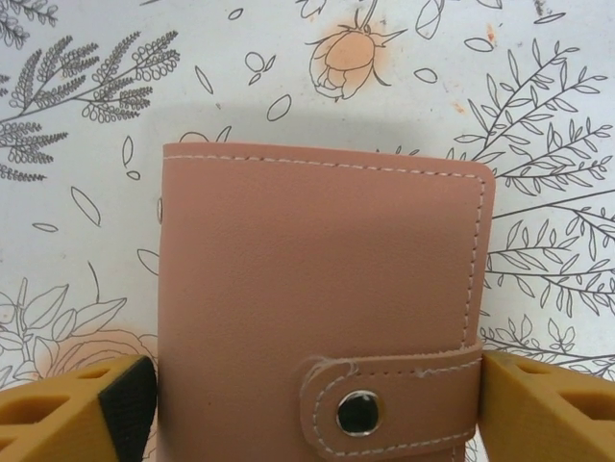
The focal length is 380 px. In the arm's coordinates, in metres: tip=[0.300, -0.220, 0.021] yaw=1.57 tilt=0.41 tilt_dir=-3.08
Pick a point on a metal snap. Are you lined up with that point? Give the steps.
Metal snap: pixel (357, 414)
Spot straight below the gripper: (311, 372)
Error right in the image ≈ 0.009 m
Error up in the image ≈ 0.001 m
Image right, in the arm's axes = (cos(yaw), sin(yaw)) = (cos(1.57), sin(1.57)) = (0.001, 1.000)
Image up, in the arm's axes = (-sin(yaw), cos(yaw)) = (-1.000, 0.001)
Move = error right × image right + error up × image up = 0.009 × (0.001, 1.000) + 0.001 × (-1.000, 0.001) = (-0.001, 0.009) m
Goal = tip + move = (0.300, -0.220) + (-0.001, 0.009) = (0.299, -0.211) m
Distance to move = √((-0.001)² + 0.009²) = 0.009 m
Lined up (within 0.02 m)? 0.009 < 0.02, so yes
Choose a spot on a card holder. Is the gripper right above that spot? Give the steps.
Card holder: pixel (317, 290)
Spot straight below the gripper: (311, 372)
Error right in the image ≈ 0.002 m
Error up in the image ≈ 0.024 m
Image right, in the arm's axes = (cos(yaw), sin(yaw)) = (cos(1.57), sin(1.57)) = (0.001, 1.000)
Image up, in the arm's axes = (-sin(yaw), cos(yaw)) = (-1.000, 0.001)
Move = error right × image right + error up × image up = 0.002 × (0.001, 1.000) + 0.024 × (-1.000, 0.001) = (-0.024, 0.002) m
Goal = tip + move = (0.300, -0.220) + (-0.024, 0.002) = (0.276, -0.218) m
Distance to move = √((-0.024)² + 0.002²) = 0.024 m
Lined up (within 0.02 m)? 0.024 ≥ 0.02, so no
